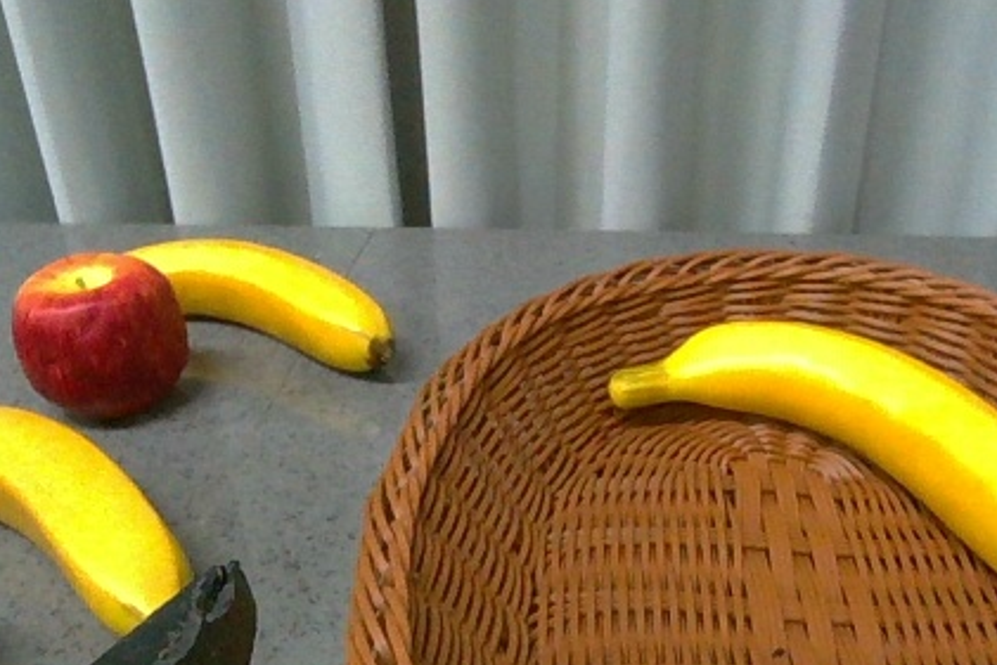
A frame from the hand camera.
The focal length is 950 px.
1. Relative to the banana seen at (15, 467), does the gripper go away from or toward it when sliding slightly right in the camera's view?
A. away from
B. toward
A. away from
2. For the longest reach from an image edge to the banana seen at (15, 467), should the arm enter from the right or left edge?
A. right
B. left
A. right
